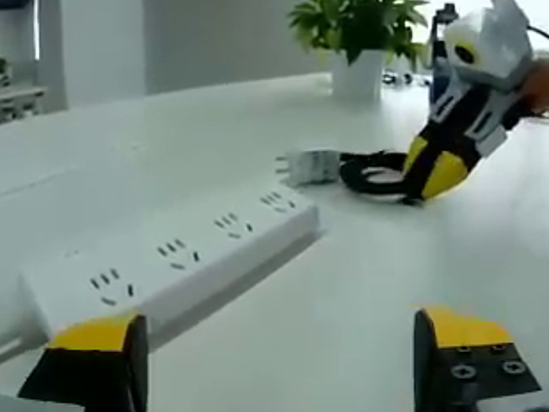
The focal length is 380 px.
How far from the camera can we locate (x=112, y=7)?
231.7cm

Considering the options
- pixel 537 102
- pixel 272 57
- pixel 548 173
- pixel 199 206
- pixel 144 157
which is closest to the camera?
pixel 199 206

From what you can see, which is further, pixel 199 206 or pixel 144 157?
pixel 144 157

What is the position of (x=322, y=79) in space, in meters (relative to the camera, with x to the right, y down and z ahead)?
(0.190, -0.494, 1.410)

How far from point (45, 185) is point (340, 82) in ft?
2.506

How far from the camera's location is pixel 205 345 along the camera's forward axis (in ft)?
0.592

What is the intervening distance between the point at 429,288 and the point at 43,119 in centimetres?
91.0

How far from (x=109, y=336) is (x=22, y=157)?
0.535m

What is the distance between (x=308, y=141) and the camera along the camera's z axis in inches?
21.11

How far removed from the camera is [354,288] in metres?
0.222

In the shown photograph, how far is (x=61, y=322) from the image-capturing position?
151 millimetres

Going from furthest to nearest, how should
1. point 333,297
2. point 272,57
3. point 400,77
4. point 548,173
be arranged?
point 272,57 > point 400,77 > point 548,173 > point 333,297

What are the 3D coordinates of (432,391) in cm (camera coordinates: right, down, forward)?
(3.8, 4.7, 7.9)

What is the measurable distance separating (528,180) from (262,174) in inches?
12.13

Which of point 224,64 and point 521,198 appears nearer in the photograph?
point 521,198

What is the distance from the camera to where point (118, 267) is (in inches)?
7.54

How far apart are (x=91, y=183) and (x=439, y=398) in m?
0.402

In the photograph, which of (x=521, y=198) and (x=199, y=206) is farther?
(x=521, y=198)

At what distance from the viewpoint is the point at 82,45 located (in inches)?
88.66

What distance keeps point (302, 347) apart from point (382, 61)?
84.2 cm

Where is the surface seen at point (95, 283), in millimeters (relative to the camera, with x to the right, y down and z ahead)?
(-92, 43, 177)

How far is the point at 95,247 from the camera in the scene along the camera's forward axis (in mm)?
205

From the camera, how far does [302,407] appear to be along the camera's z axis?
0.145 m
